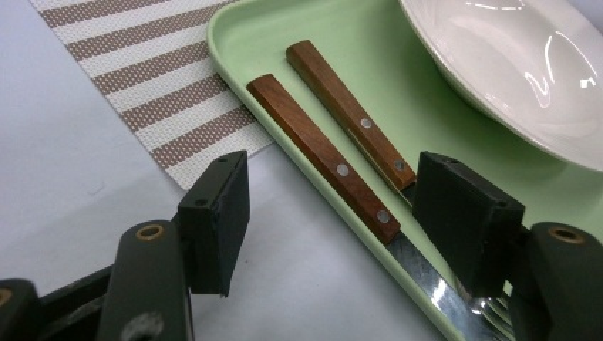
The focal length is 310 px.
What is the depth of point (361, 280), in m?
0.135
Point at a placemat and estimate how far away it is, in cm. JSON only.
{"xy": [134, 43], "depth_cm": 15.5}
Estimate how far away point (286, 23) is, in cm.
19.3
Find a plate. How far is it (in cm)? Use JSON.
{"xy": [515, 49], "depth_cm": 25.9}
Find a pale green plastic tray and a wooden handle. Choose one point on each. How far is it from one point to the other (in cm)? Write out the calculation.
Pale green plastic tray: pixel (359, 30), depth ≈ 21.5 cm
Wooden handle: pixel (265, 88), depth ≈ 14.9 cm
Difference in the image plane ≈ 8.2 cm
Depth difference = 21.5 - 14.9 = 6.6 cm
Distance = √(difference in the image plane² + depth difference²) = √(8.2² + 6.6²) = 10.5 cm
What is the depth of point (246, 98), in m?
0.145
